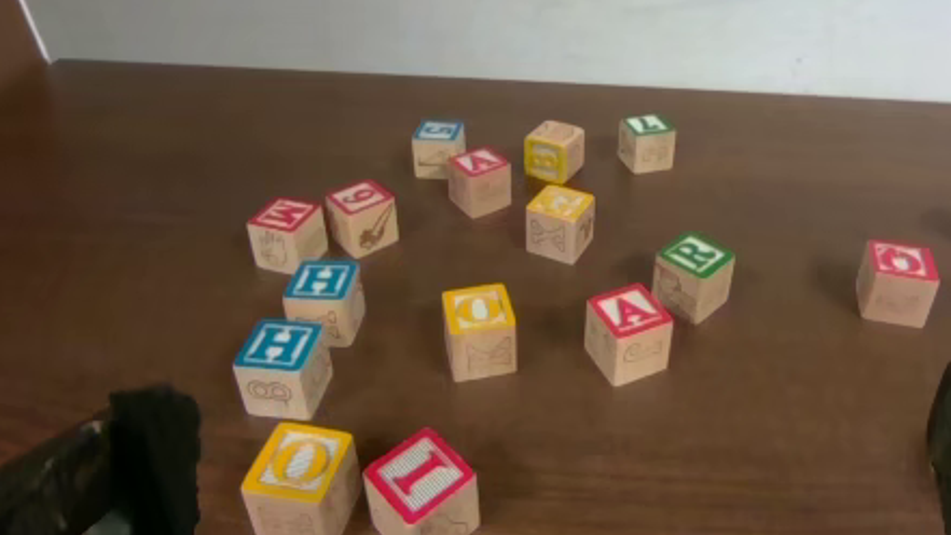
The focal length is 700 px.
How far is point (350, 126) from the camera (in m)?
0.55
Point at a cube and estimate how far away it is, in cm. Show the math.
Location: (630, 324)
Edge pixels: (615, 292), (643, 376)
Apparent size = √((643 − 615)² + (376 − 292)²) = 89 px
Actual size ≈ 4.0 cm
Depth = focal length × actual size / apparent size = 700 × 4.0 / 89 = 31.5 cm
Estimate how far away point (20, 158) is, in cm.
50.3
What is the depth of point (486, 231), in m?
0.43
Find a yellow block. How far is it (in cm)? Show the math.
Location: (298, 460)
Edge pixels: (290, 497), (303, 425)
Apparent size = √((303 − 290)² + (497 − 425)²) = 73 px
Actual size ≈ 2.7 cm
Depth = focal length × actual size / apparent size = 700 × 2.7 / 73 = 25.9 cm
